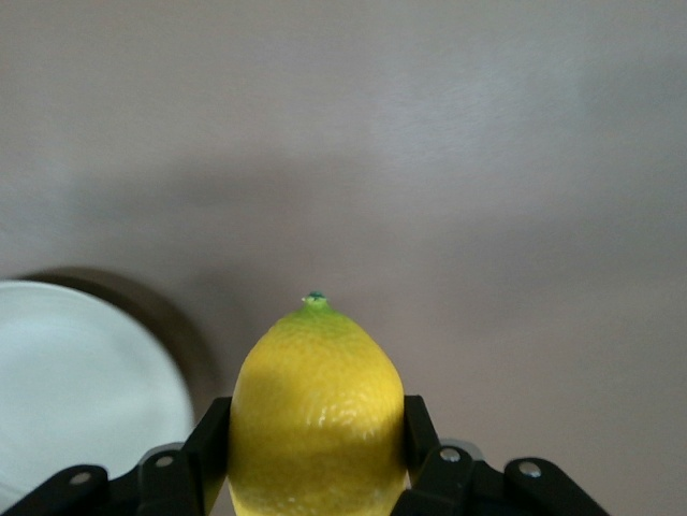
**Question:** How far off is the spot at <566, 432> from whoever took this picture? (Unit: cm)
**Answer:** 33.9 centimeters

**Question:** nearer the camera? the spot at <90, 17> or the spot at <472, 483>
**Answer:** The spot at <472, 483>

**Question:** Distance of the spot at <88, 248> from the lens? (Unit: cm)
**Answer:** 28.8 centimeters

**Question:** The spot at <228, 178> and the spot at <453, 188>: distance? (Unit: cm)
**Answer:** 15.5 centimeters

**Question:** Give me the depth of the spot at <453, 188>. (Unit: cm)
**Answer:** 28.8 centimeters

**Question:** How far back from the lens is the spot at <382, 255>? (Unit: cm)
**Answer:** 29.8 centimeters

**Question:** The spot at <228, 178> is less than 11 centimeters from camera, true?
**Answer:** Nope

